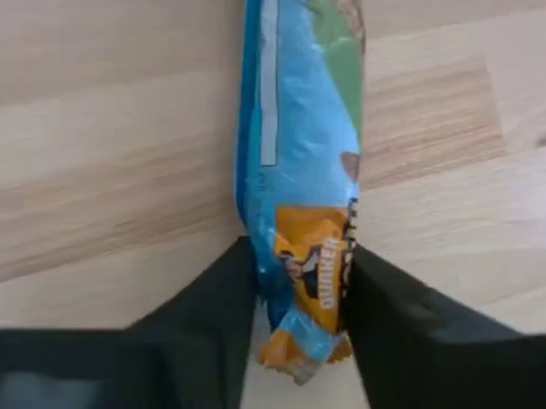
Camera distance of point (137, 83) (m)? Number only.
0.103
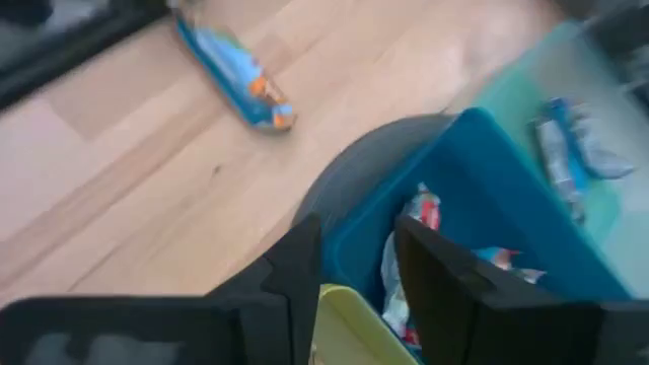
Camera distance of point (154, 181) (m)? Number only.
0.246
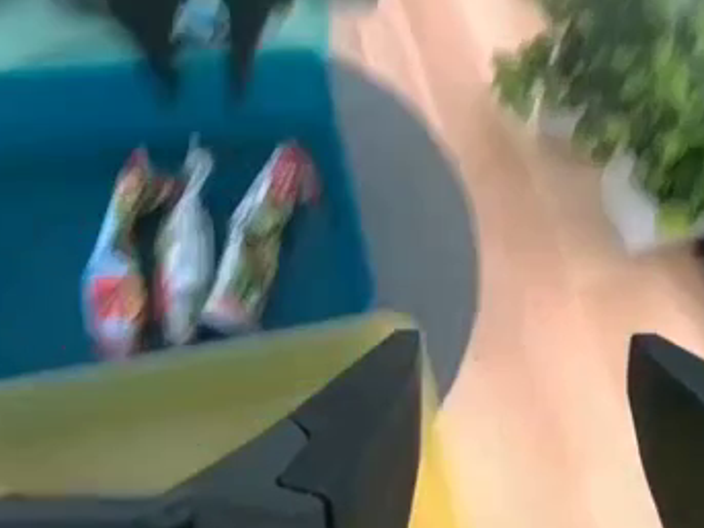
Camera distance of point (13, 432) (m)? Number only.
0.367
